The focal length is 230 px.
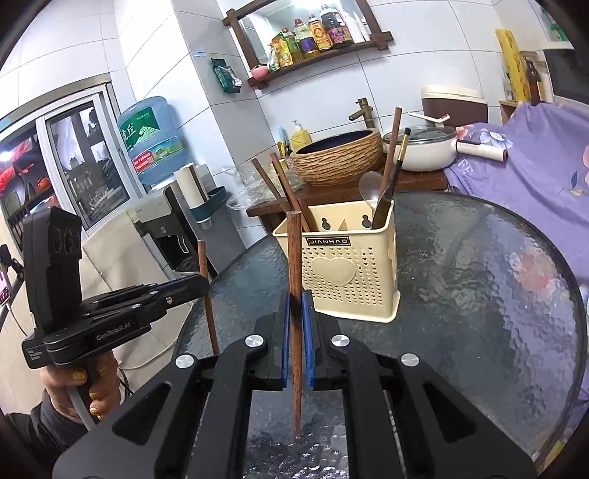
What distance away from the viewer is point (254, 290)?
0.46 m

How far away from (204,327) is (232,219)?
759 mm

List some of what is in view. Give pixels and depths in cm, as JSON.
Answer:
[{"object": "spoon", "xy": [370, 186], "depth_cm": 25.1}]

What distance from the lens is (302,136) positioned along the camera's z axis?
107.3 centimetres

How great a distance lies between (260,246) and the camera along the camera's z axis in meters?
0.63

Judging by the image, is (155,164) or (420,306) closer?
(420,306)

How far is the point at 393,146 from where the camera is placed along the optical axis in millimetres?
209

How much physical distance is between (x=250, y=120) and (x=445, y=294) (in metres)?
1.10

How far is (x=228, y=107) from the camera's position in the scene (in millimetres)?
880

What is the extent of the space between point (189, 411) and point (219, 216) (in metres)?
1.04

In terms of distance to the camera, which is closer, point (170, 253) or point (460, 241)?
point (460, 241)

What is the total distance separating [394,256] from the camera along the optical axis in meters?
0.26

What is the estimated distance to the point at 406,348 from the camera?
23.6 centimetres

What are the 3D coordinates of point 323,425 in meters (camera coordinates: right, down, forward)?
(0.033, 0.211, 0.188)

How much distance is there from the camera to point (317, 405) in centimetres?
21.5

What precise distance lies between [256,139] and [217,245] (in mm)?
557

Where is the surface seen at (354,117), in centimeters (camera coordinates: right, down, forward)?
(26.4, -52.7, 86.9)
